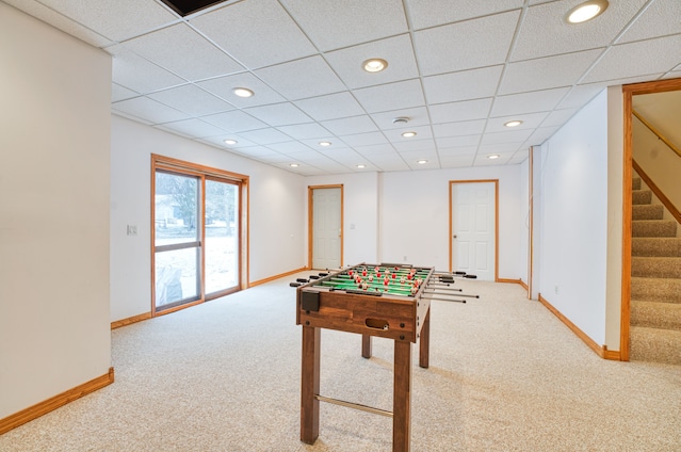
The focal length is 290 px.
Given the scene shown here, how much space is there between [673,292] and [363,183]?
5.11m

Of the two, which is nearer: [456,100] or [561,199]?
[456,100]

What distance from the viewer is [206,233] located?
15.1 ft

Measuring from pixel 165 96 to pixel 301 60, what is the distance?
5.04ft

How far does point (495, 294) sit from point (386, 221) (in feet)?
9.13

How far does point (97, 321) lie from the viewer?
2.17m

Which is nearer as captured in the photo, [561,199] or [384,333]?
[384,333]

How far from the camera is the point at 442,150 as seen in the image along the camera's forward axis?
4.83m

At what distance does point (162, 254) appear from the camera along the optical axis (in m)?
4.01

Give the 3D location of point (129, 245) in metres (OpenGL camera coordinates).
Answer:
(-2.58, -0.24, -3.53)

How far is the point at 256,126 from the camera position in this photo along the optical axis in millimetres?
3609

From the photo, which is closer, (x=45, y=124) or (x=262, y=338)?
(x=45, y=124)

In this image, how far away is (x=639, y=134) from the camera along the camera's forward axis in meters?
4.13

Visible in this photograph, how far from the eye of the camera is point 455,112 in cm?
316

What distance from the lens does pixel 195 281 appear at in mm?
4507

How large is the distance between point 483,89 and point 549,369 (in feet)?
8.32

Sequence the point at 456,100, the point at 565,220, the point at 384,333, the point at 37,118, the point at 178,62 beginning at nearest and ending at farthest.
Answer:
the point at 384,333, the point at 37,118, the point at 178,62, the point at 456,100, the point at 565,220

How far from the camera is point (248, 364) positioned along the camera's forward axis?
102 inches

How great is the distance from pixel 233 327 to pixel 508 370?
291cm

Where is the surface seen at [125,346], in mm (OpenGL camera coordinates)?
(-2159, -1212, -2896)

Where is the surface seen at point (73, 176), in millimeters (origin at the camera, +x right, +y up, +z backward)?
(-1878, 349, -2024)

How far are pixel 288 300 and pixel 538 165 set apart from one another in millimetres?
4555

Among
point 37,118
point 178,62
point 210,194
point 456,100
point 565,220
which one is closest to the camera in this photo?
point 37,118
